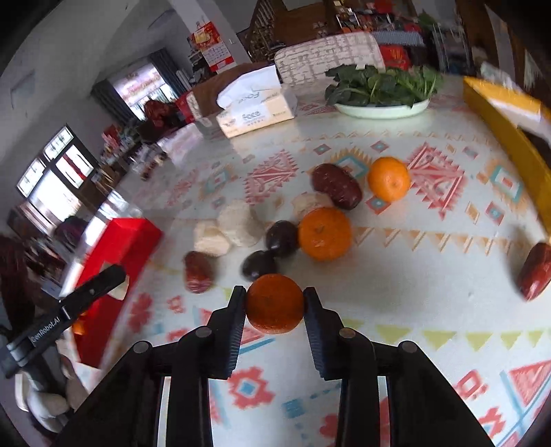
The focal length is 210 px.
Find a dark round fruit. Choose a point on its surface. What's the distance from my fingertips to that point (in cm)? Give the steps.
Where the fingertips would meet: pixel (273, 295), depth ≈ 12.9 cm
Dark round fruit: pixel (282, 236), depth ≈ 15.3 cm
Ahead = object depth - fingertip depth = 15.3 - 12.9 = 2.4 cm
Right of the fingertips ≈ 0.6 cm
Down from the fingertips ≈ -3.7 cm
Total distance = √(ahead² + right² + down²) = √(2.4² + 0.6² + (-3.7)²) = 4.5 cm
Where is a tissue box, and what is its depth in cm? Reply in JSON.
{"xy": [264, 107], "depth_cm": 31.2}
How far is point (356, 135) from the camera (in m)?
0.227
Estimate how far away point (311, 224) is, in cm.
13.5
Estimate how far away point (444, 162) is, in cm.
14.9
